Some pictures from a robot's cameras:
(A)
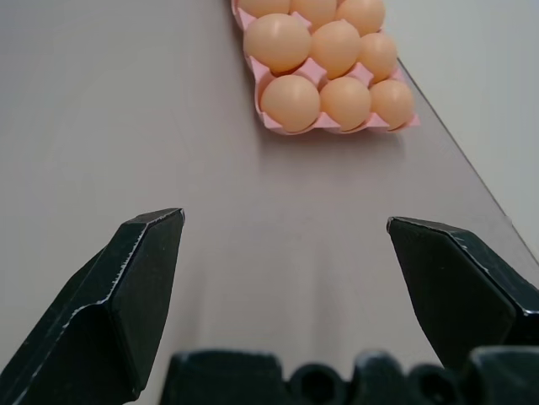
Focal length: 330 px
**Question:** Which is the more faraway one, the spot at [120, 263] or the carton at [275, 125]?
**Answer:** The carton at [275, 125] is more distant.

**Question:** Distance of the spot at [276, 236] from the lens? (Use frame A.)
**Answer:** Somewhere near 8.3 in.

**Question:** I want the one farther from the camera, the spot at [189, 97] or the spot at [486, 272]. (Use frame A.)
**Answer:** The spot at [189, 97], it's more distant.

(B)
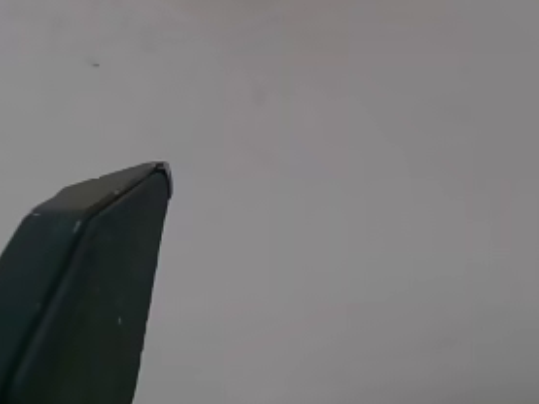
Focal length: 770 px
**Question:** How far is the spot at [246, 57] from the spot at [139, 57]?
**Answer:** 1.2 in

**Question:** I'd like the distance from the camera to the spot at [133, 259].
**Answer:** Its depth is about 3.5 in.

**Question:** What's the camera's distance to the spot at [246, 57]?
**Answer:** 8.8 in.

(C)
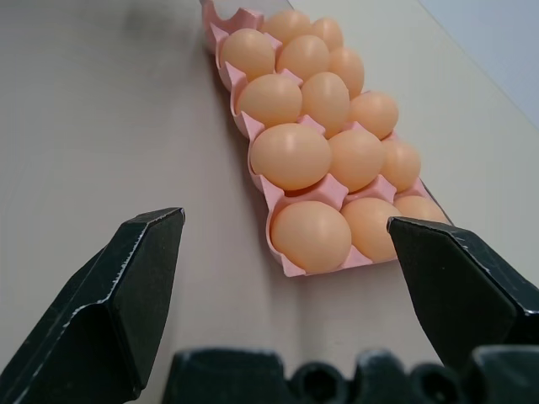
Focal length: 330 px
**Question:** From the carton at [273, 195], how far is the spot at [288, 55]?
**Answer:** Around 5.2 in.

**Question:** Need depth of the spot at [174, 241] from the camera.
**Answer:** It's about 3.7 in away.

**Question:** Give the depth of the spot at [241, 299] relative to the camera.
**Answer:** Depth: 6.9 in.

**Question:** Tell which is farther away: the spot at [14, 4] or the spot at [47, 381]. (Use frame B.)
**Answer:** Farther: the spot at [14, 4]

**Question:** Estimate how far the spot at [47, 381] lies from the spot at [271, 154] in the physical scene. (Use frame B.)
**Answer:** roughly 5.6 in

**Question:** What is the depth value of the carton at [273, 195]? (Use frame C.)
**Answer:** 7.1 in.

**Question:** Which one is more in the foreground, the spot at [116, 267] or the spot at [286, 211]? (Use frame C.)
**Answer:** The spot at [116, 267] is nearer.

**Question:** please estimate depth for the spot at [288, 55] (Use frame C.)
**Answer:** Maybe 10.0 in.

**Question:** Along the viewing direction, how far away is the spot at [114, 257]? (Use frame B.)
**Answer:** It's about 3.2 in away.

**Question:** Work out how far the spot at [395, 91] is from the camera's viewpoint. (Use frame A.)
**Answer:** 10.0 in or so.

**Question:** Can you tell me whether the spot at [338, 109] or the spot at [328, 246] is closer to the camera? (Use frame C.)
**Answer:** The spot at [328, 246], I think.

